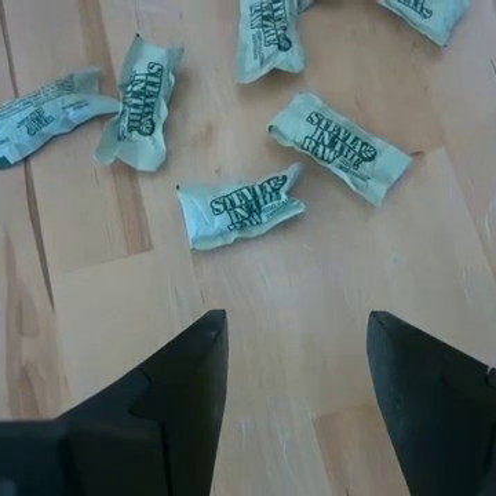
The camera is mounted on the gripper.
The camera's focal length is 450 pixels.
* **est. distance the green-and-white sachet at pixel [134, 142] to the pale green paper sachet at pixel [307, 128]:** 0.072 meters
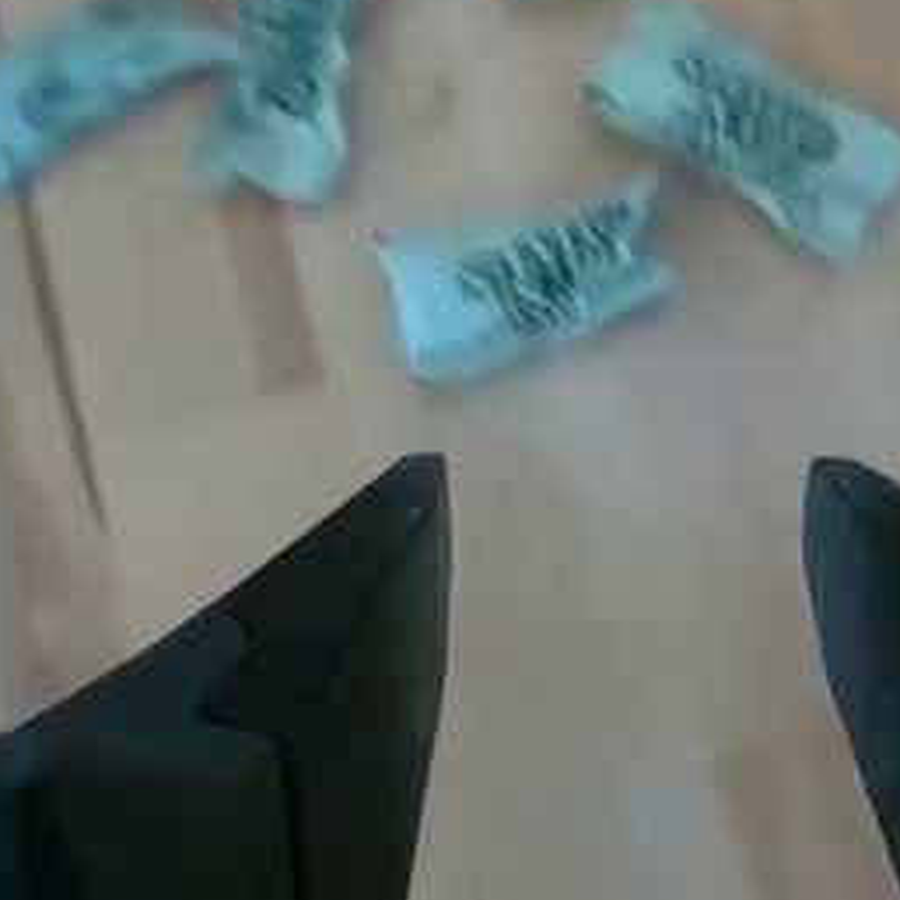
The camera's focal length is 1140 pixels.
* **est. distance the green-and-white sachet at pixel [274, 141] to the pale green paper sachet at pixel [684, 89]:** 0.074 meters
